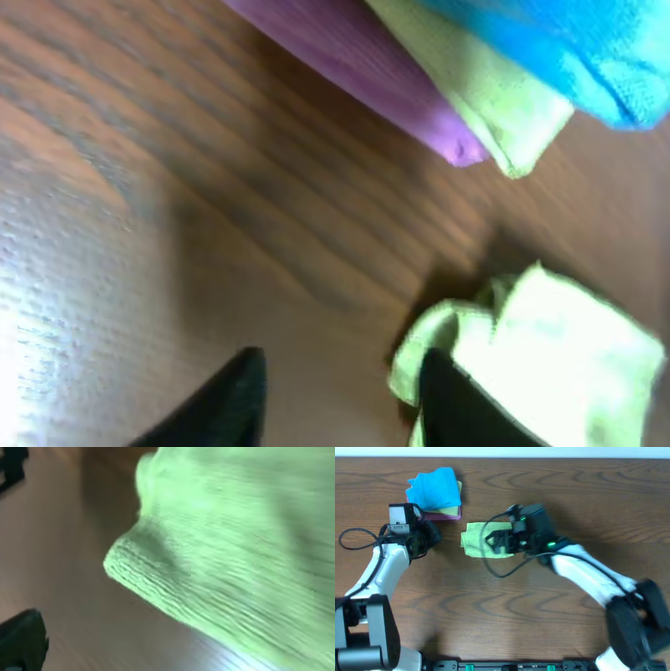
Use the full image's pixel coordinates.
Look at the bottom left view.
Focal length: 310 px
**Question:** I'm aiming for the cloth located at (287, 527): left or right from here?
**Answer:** Right

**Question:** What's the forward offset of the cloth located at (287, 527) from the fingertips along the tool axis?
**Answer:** 8.0 centimeters

